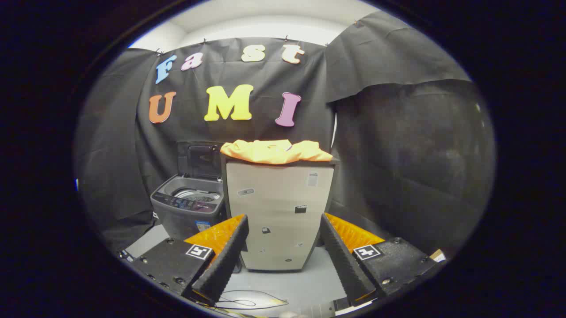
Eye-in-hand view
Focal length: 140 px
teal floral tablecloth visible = 0
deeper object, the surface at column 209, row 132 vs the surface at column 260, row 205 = surface at column 209, row 132
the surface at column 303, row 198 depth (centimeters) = 46.4
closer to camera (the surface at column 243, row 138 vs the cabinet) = cabinet
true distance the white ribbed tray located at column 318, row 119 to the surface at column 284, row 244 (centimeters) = not visible
